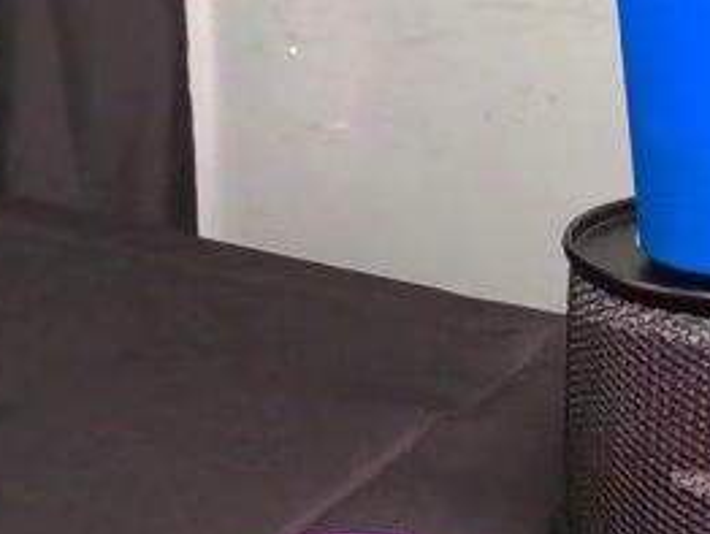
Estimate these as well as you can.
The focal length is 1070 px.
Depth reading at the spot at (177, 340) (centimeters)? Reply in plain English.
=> The spot at (177, 340) is at a depth of 49.2 cm.
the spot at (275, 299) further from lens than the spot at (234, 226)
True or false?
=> false
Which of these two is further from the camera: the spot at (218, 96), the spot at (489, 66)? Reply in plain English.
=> Looking at the spot at (218, 96) and the spot at (489, 66), the one further back is the spot at (218, 96).
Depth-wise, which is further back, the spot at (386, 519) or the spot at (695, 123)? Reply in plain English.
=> In terms of distance to the camera, between the spot at (386, 519) and the spot at (695, 123) the larger belongs to the spot at (386, 519).
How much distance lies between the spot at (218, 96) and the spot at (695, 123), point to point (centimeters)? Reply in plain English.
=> The spot at (695, 123) lies at a distance from the spot at (218, 96) of about 80.0 cm.
